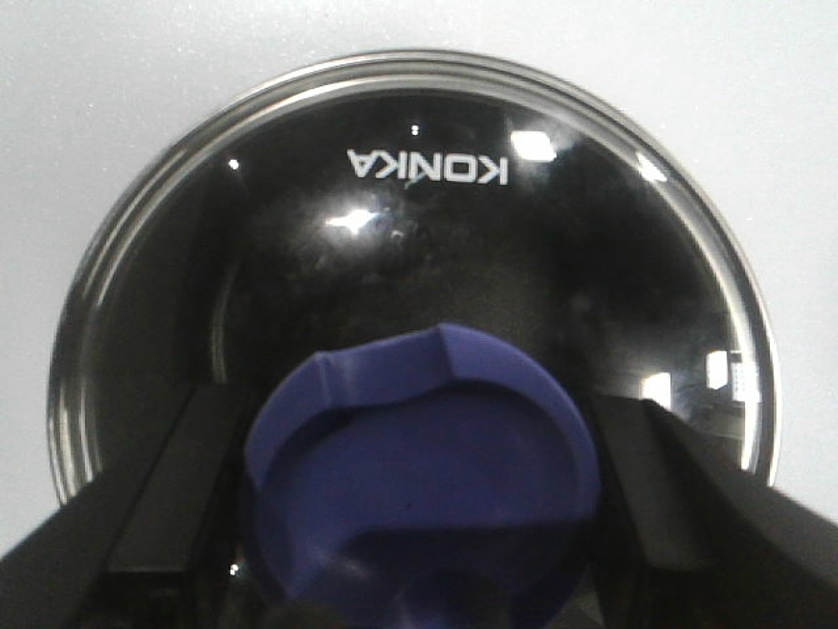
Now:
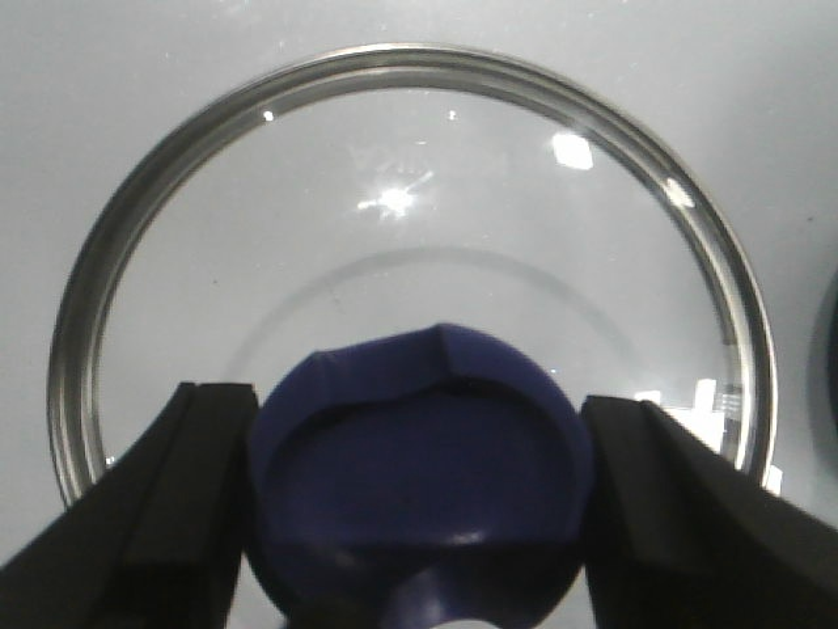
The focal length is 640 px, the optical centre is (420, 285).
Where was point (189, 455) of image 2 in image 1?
on the gripper
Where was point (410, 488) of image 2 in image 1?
moved
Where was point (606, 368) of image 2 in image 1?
[30, 419]
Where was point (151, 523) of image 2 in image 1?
on the gripper
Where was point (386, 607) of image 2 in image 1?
on the gripper
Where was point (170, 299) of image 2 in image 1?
out of view
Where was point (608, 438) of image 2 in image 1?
on the gripper
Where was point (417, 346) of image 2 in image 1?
on the gripper
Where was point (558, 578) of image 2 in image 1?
on the gripper
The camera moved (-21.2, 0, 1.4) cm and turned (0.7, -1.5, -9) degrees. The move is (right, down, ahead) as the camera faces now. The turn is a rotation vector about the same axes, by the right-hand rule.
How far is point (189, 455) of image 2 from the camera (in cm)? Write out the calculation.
In image 1: it moves with the camera, so can't triangulate
Depth by eye: about 8.7 cm
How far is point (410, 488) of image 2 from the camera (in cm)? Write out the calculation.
In image 1: it moved, so can't triangulate
Depth by eye: about 9.0 cm
